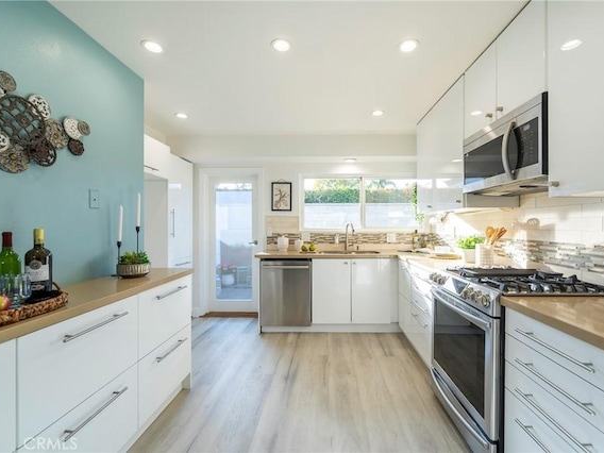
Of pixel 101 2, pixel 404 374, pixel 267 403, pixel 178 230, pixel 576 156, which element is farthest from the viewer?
pixel 178 230

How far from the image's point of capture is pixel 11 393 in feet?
3.22

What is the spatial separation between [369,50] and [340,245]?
254cm

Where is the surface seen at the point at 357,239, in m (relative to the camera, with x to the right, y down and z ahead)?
(0.78, 0.18, 3.98)

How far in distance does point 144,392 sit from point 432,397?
1.89 meters

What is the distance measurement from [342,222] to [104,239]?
282 cm

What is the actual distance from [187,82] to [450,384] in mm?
2920

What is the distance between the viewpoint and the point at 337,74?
2220mm

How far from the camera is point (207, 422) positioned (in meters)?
1.83

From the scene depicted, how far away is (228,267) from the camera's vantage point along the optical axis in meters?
4.29

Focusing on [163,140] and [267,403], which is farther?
[163,140]

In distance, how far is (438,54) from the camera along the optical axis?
1942 mm

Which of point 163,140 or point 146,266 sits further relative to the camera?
point 163,140

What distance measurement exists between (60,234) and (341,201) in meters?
3.11

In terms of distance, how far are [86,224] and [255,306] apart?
107 inches

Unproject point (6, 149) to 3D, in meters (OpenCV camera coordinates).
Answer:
(-1.34, -0.35, 1.38)

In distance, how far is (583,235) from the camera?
1.54m

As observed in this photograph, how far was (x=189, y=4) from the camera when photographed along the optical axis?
1563mm

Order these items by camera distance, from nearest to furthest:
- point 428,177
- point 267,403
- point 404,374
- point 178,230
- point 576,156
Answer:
1. point 576,156
2. point 267,403
3. point 404,374
4. point 428,177
5. point 178,230

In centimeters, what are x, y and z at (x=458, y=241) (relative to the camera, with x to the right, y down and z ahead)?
(147, 14, 264)

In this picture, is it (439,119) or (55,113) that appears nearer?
(55,113)

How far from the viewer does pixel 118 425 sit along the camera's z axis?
1454 millimetres

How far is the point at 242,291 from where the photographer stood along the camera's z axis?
4.28m
